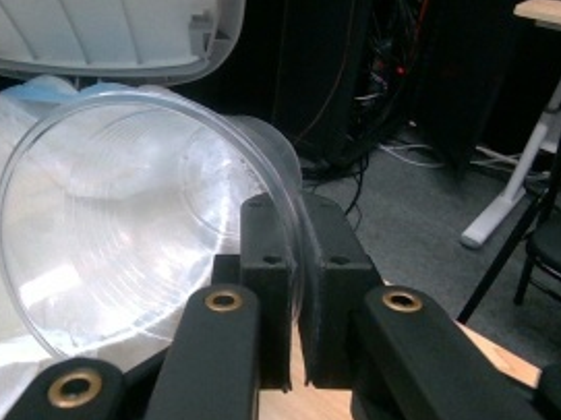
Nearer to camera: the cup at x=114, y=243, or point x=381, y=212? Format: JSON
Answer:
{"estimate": "cup at x=114, y=243"}
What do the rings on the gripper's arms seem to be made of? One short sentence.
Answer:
They seem to be made of brass or a similar gold-coloured metal.
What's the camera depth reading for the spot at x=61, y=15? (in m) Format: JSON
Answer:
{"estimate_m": 0.234}
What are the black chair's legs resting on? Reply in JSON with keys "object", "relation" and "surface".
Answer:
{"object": "black chair", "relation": "on", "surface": "grey floor"}
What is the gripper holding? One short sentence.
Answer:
The gripper is holding a clear cup by its side.
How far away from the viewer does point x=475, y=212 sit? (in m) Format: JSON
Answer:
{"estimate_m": 1.775}
